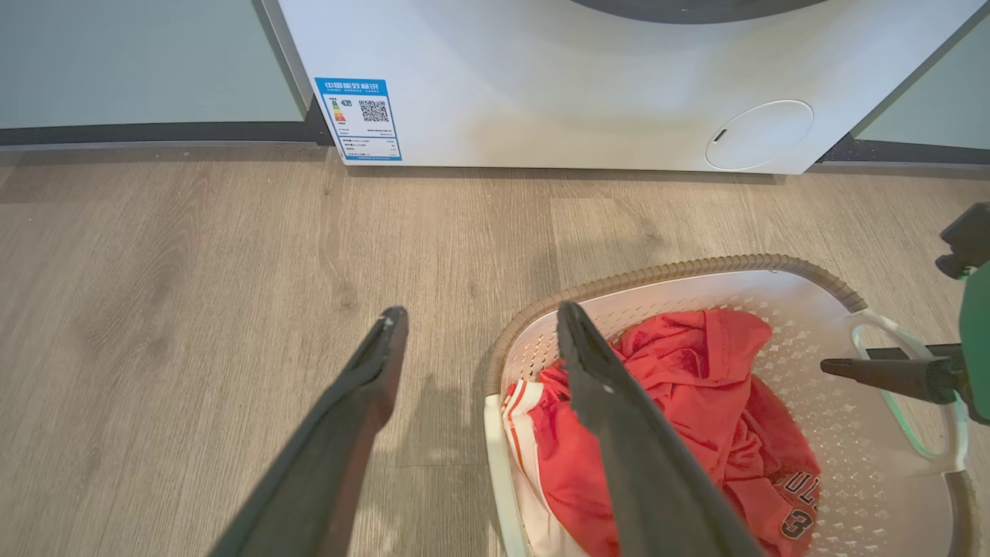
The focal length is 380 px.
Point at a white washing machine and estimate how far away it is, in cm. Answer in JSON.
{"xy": [580, 85], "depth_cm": 35.7}
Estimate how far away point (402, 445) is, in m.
0.35
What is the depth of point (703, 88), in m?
0.36
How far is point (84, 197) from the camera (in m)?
0.45
